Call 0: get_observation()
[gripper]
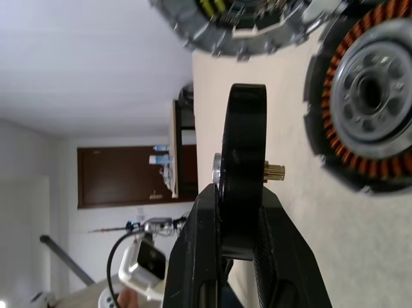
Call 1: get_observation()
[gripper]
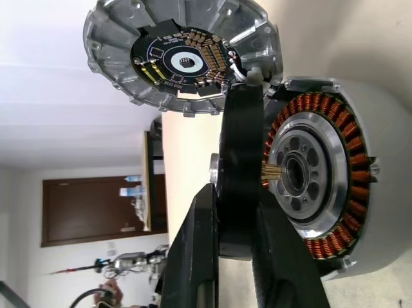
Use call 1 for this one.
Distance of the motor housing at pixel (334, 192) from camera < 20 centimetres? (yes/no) yes
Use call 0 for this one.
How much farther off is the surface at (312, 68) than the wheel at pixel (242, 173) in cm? 5.6 centimetres
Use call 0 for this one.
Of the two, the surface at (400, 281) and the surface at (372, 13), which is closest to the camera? the surface at (372, 13)
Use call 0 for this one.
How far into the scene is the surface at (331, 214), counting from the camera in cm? 18.1 centimetres
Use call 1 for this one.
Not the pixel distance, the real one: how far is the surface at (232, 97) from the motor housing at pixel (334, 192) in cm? 5.8 centimetres
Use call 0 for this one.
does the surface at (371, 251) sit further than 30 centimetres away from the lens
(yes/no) no
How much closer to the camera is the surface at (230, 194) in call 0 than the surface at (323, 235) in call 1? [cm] 2.7 centimetres
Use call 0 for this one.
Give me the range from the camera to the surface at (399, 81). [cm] 9.7 centimetres
